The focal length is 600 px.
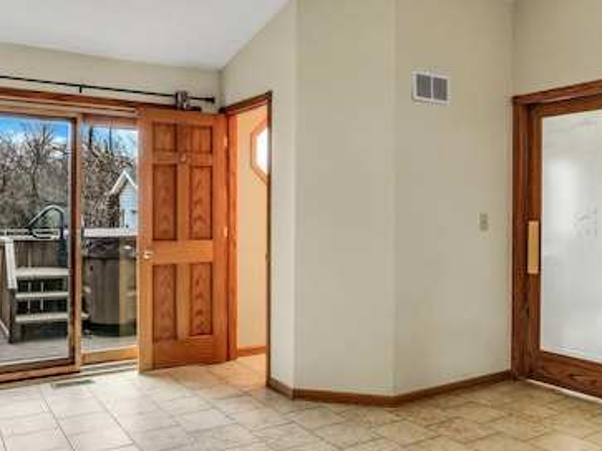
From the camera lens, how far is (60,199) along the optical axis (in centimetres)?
497

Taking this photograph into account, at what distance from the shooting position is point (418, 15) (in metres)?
4.05

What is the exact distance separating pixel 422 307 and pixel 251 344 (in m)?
1.86

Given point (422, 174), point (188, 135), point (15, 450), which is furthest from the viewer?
point (188, 135)

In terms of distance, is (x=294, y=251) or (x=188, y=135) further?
(x=188, y=135)

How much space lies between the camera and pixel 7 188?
190 inches

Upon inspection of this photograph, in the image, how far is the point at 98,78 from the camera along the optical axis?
15.5 feet

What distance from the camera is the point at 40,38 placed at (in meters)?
4.35

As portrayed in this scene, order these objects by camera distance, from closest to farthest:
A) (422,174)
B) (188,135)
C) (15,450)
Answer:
(15,450) < (422,174) < (188,135)

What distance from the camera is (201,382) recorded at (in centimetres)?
463

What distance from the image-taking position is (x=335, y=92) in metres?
4.06

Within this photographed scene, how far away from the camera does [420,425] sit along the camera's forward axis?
12.2ft

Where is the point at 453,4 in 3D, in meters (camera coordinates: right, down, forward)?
(1.11, -1.61, 4.26)

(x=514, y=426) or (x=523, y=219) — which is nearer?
(x=514, y=426)

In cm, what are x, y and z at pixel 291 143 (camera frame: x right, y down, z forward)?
(-7, -59, 422)

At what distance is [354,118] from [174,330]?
232 cm

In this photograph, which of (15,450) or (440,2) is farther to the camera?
(440,2)

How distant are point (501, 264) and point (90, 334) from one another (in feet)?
12.2

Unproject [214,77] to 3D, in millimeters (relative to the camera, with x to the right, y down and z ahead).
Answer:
(-759, -1308, 5210)

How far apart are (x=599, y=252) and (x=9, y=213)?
14.8ft

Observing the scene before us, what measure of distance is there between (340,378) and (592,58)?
9.16 ft

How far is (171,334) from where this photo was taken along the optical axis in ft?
16.3

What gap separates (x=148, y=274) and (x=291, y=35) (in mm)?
2194
